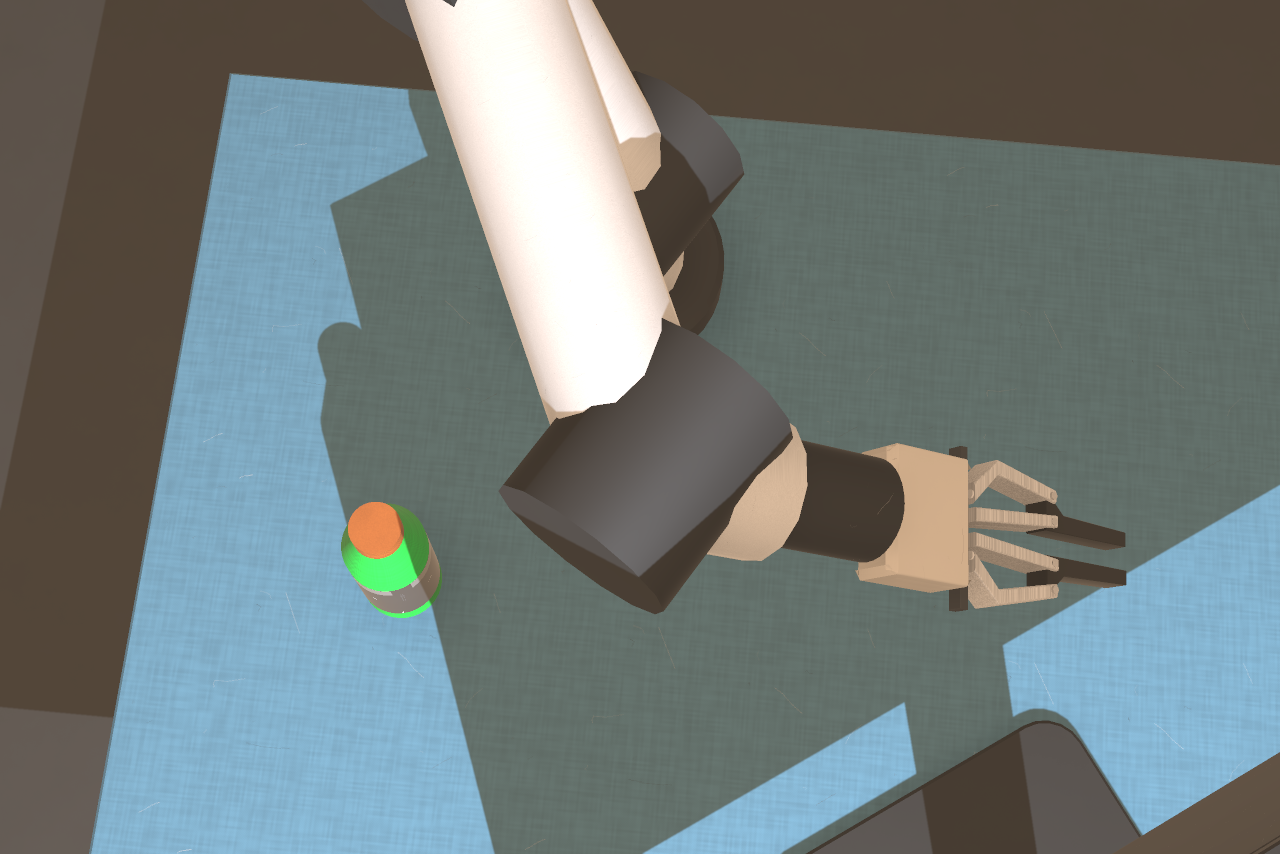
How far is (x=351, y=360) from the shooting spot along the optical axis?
1.173m

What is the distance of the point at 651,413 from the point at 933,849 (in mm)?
397

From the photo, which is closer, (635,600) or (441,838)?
(635,600)

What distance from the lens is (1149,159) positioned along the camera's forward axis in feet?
4.007

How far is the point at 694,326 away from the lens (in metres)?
1.149

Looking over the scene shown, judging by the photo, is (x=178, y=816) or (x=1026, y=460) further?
(x=1026, y=460)

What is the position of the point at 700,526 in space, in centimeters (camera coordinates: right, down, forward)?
(2.8, 4.7, 83.5)

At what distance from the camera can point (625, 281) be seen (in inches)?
33.19

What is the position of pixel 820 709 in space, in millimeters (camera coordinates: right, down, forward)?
(112, 175, 1107)

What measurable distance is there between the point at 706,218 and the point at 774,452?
242 mm

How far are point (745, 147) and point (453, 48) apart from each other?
401 millimetres

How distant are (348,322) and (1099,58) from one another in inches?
46.81

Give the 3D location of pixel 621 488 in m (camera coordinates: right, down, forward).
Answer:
(-0.008, 0.028, 0.816)

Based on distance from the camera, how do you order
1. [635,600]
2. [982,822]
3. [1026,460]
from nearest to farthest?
[635,600] → [982,822] → [1026,460]

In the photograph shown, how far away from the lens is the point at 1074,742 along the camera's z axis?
109.2 cm

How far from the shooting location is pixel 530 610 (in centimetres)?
112.4

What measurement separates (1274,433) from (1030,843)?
31.7 cm

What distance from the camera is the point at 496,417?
1.162 meters

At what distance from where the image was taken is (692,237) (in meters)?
1.058

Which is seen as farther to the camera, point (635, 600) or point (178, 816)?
point (178, 816)

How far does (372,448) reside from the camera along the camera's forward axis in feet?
3.789

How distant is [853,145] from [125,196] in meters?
1.057

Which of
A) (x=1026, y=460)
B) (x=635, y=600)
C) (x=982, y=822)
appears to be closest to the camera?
(x=635, y=600)
